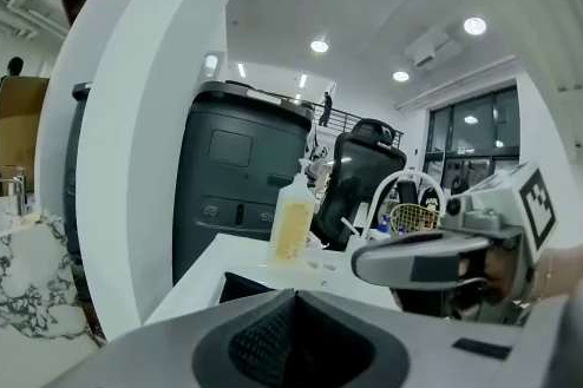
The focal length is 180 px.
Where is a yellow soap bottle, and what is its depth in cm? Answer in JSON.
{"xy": [293, 227], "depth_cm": 47.2}
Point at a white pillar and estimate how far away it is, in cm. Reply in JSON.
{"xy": [142, 136], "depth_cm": 34.0}
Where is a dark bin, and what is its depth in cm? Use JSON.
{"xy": [235, 173], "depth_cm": 66.7}
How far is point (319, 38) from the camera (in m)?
4.47
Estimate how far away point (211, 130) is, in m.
0.61
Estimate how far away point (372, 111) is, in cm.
592.8
